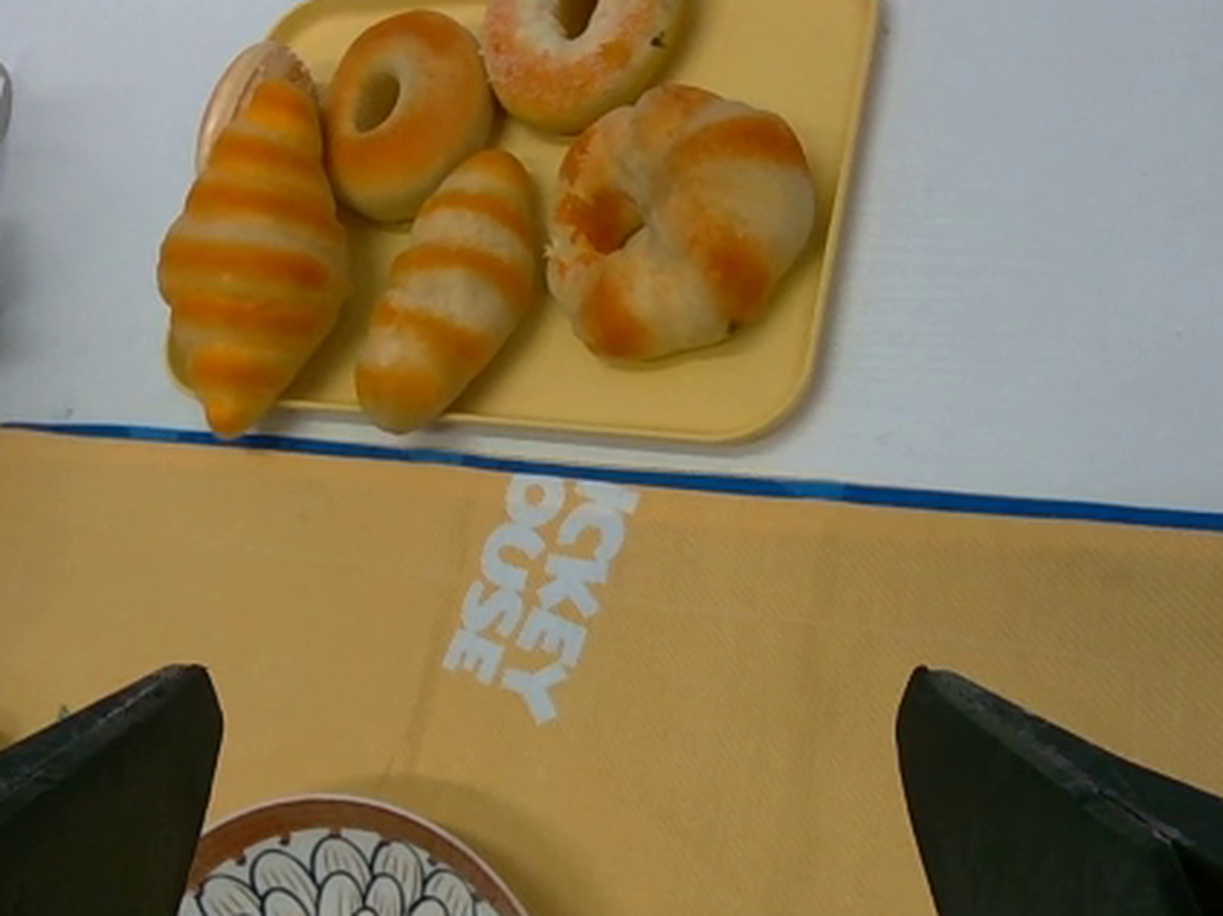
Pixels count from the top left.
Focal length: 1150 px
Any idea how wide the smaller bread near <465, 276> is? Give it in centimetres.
Probably around 5.7cm.
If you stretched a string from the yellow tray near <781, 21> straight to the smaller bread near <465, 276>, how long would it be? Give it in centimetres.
~17.4cm
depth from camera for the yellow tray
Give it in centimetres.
That's 47.4cm.
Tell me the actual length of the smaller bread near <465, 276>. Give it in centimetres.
I'd guess 12.5cm.
